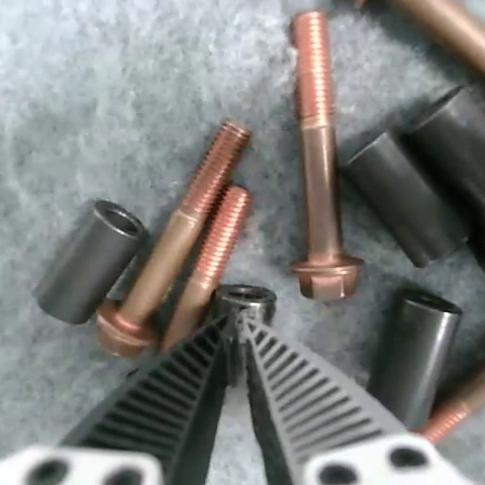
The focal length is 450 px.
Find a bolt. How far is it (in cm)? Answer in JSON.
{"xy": [327, 273], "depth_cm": 12.4}
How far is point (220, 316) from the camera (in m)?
0.118
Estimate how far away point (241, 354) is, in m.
0.117
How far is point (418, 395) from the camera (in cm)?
12.8
